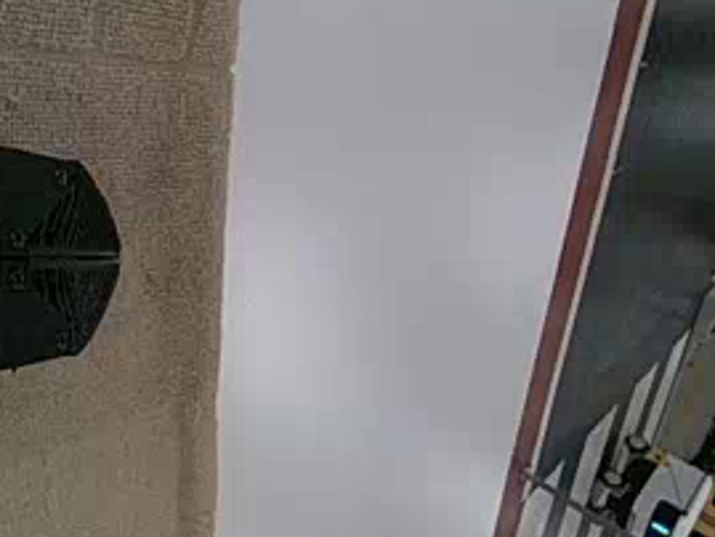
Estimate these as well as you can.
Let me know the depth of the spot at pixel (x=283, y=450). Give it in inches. Around 13.4 in
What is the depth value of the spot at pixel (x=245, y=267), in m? Around 0.269 m
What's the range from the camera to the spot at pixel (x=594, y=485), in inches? Around 198.2 in
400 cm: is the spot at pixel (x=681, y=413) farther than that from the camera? Yep
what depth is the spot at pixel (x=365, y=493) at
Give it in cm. Around 43.3 cm
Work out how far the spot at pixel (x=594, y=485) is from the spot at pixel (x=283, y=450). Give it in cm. Around 539.4 cm
